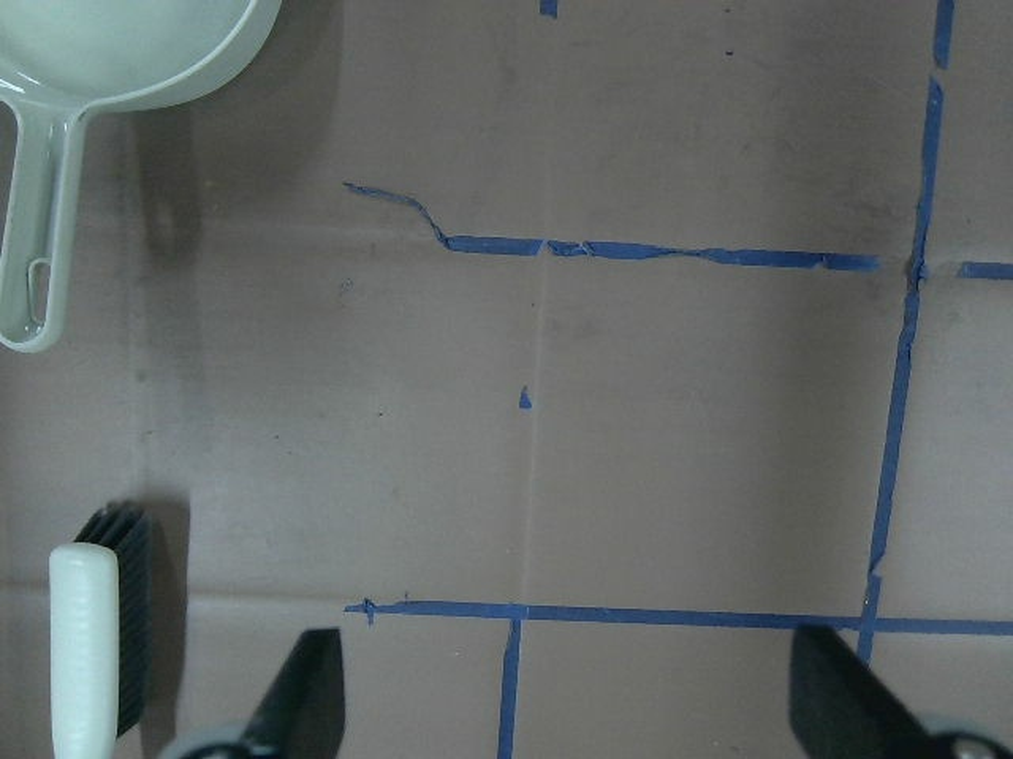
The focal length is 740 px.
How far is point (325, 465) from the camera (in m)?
0.473
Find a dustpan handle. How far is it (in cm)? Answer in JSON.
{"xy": [51, 133], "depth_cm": 37.6}
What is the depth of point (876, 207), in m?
0.453
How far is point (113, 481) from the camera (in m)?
0.473
